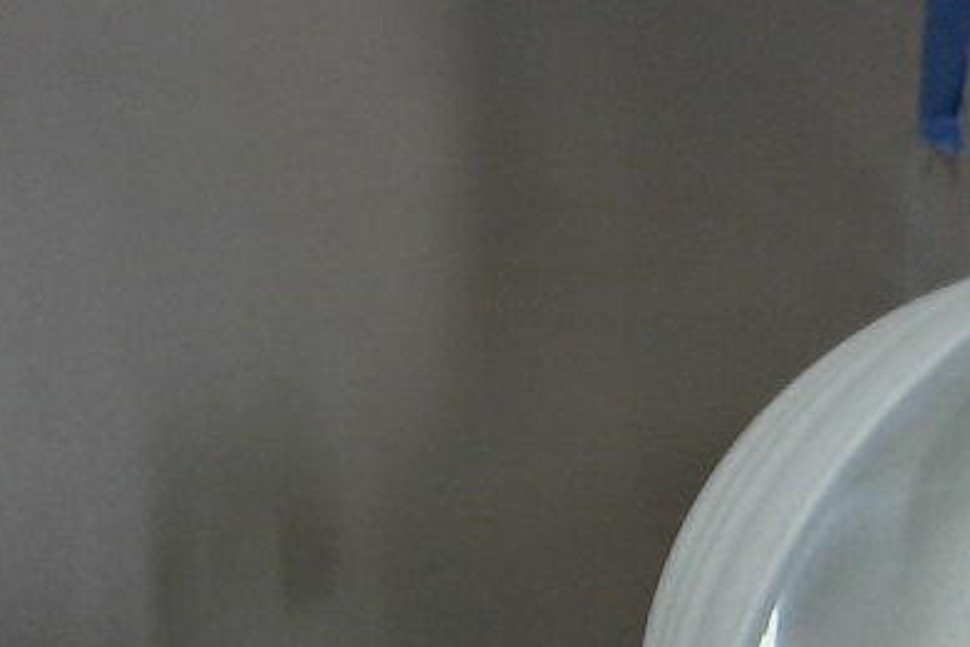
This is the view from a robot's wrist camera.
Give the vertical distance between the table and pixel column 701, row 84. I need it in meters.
0.000 m
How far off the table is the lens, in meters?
0.185 m
